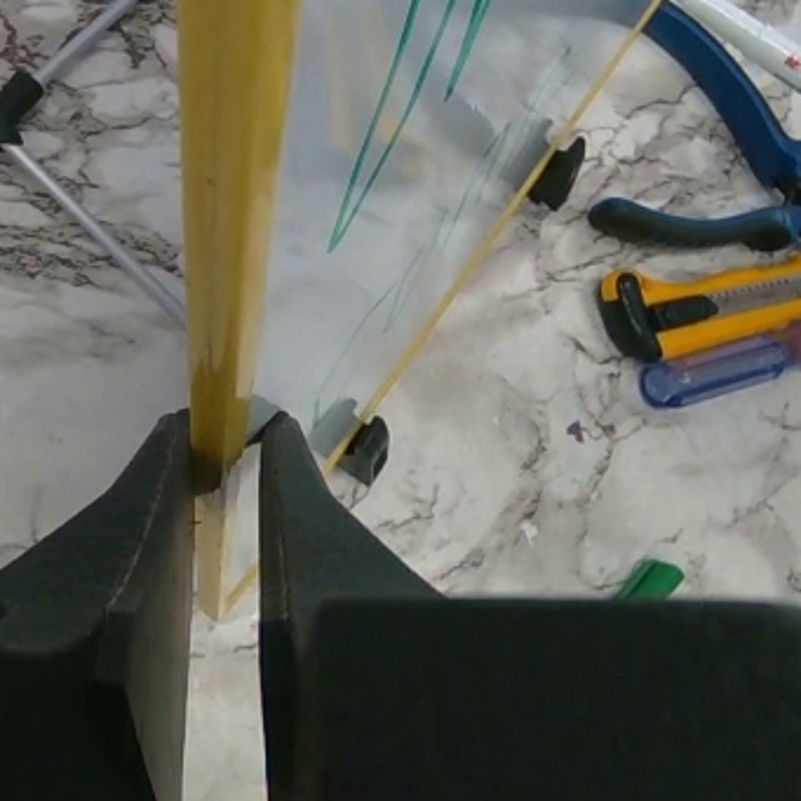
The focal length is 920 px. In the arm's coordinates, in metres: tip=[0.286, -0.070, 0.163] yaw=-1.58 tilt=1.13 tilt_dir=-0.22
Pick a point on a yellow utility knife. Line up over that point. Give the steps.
Yellow utility knife: at (654, 320)
Going straight down, the gripper lands at: (59, 476)
Offset right in the picture ≈ 0.231 m
Offset up in the picture ≈ 0.065 m
Picture right, in the arm's axes = (cos(yaw), sin(yaw)) = (cos(-1.58), sin(-1.58)) = (-0.009, -1.000)
Picture up, in the arm's axes = (-sin(yaw), cos(yaw)) = (1.000, -0.009)
Move = offset right × picture right + offset up × picture up = 0.231 × (-0.009, -1.000) + 0.065 × (1.000, -0.009) = (0.063, -0.232) m
Goal = tip + move = (0.286, -0.070) + (0.063, -0.232) = (0.349, -0.302) m
Length of the move = √(0.063² + (-0.232)²) = 0.240 m
Lined up already (within 0.02 m)? 0.240 ≥ 0.02, so no
